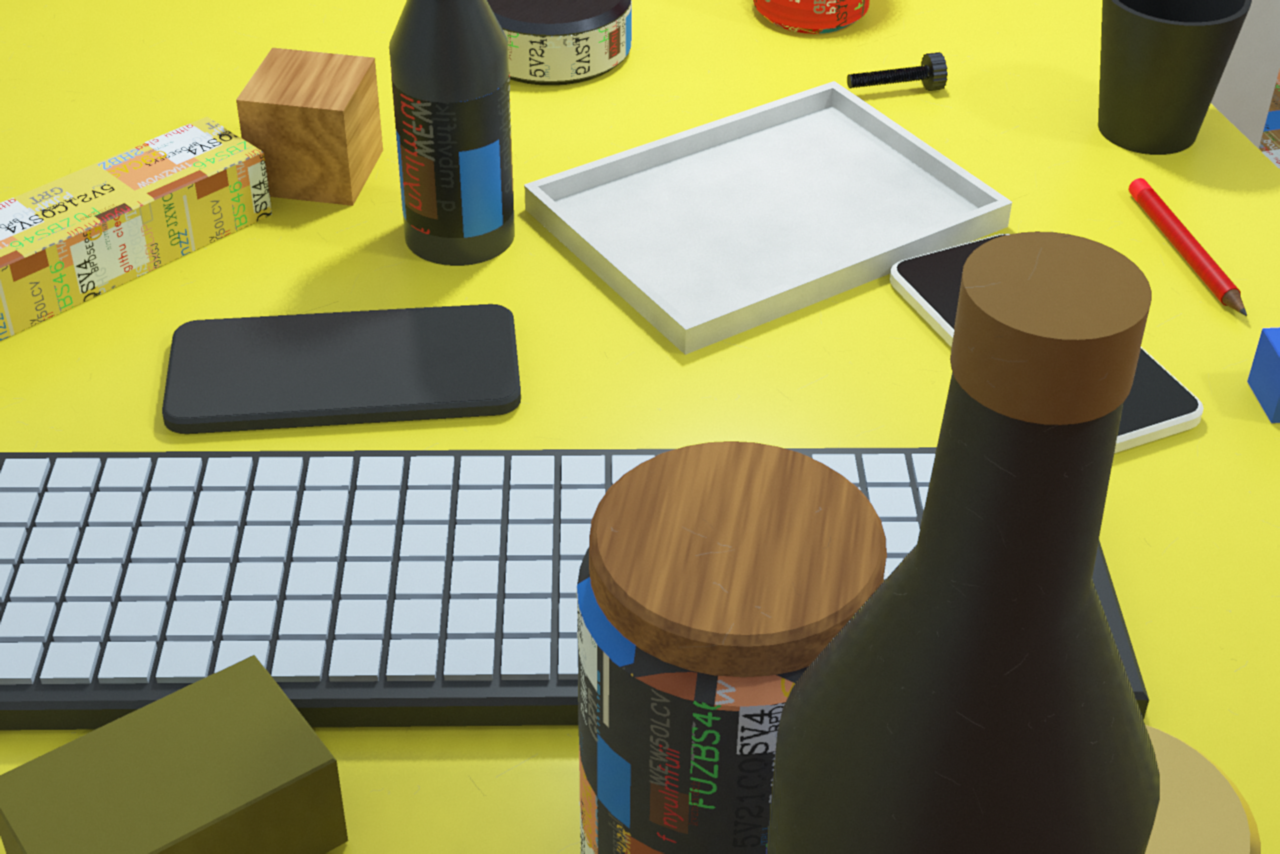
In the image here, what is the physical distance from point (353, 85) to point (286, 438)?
0.651 ft

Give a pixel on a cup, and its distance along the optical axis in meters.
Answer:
[1162, 69], 0.865 meters

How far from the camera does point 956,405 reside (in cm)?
30.6

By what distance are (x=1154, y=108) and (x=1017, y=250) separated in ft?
2.04

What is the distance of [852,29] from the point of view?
998 mm

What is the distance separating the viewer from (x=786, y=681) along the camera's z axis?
1.506ft

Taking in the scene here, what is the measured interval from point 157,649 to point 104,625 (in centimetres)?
2.2

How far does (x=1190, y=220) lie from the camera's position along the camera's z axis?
2.811 ft

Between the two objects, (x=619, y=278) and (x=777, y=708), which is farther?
(x=619, y=278)

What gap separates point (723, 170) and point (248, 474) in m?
0.30

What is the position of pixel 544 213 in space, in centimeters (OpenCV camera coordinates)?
(-4.4, -9.8, 84.1)

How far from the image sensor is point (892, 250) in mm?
813

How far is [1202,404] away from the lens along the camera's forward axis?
2.465 feet

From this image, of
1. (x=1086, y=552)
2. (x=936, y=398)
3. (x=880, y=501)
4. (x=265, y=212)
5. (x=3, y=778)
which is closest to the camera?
(x=1086, y=552)

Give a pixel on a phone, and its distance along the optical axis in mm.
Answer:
(341,369), 749 mm

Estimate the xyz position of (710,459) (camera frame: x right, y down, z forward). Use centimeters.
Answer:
(1.9, 0.9, 49.9)

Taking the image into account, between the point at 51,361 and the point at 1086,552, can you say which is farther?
the point at 51,361

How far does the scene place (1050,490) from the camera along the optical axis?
30.3cm

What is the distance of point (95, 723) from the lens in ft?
1.99
